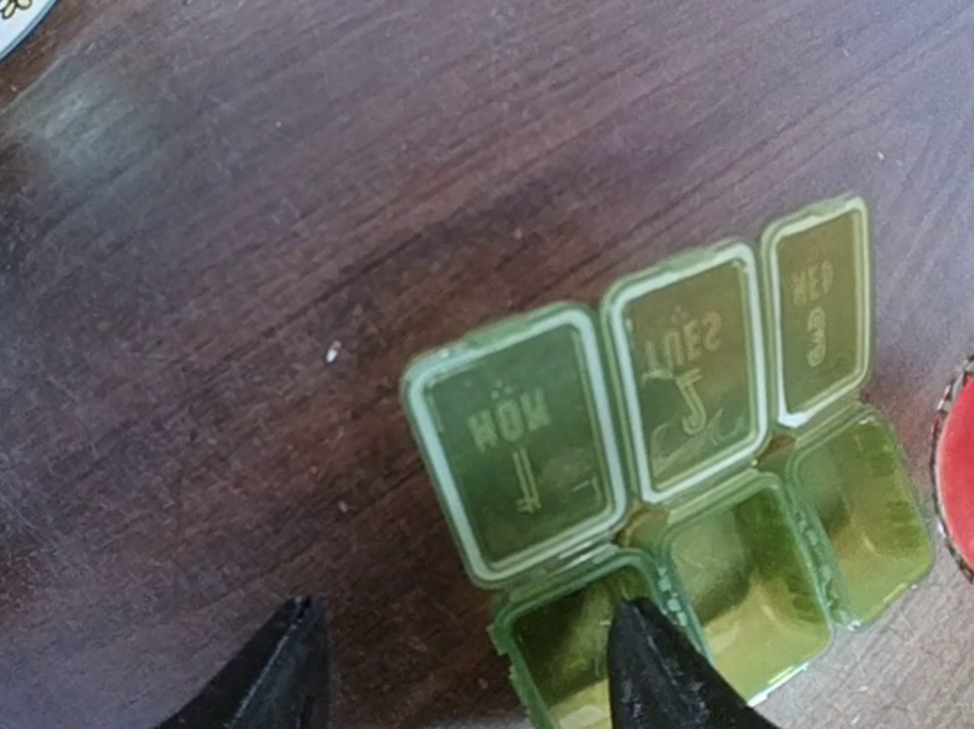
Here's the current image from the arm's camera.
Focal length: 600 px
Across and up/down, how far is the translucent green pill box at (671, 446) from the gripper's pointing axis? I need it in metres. right: 0.031 m / up: 0.032 m
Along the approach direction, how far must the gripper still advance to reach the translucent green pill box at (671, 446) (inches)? about 0.4 in
